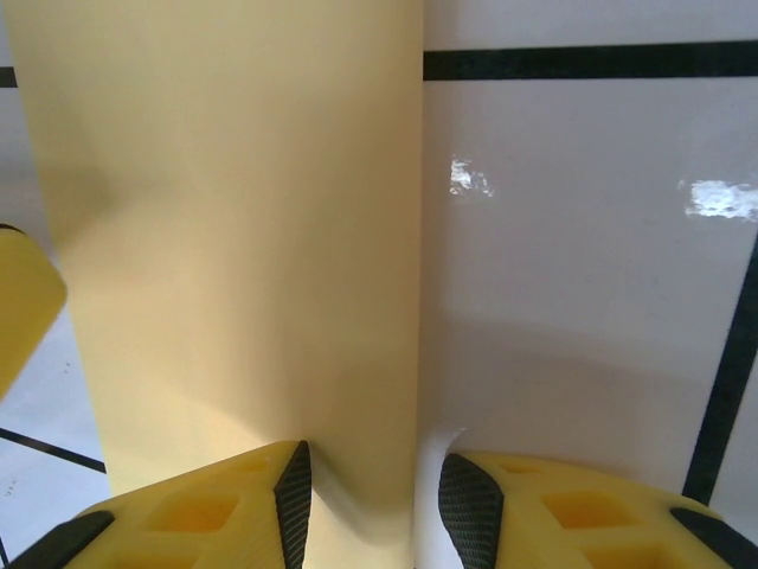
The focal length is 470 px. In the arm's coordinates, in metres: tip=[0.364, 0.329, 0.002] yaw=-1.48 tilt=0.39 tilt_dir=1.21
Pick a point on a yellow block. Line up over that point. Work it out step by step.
Yellow block: at (227, 147)
Spot straight below the gripper: (388, 462)
Offset right in the picture ≈ -0.022 m
Offset up in the picture ≈ 0.061 m
Picture right, in the arm's axes = (cos(yaw), sin(yaw)) = (cos(-1.48), sin(-1.48)) = (0.091, -0.996)
Picture up, in the arm's axes = (-sin(yaw), cos(yaw)) = (0.996, 0.091)
Move = offset right × picture right + offset up × picture up = -0.022 × (0.091, -0.996) + 0.061 × (0.996, 0.091) = (0.059, 0.027) m
Target = tip + move = (0.364, 0.329) + (0.059, 0.027) = (0.423, 0.356) m
Distance to move = √(0.059² + 0.027²) = 0.065 m
Lined up before the move (within 0.02 m)? 0.065 ≥ 0.02, so no
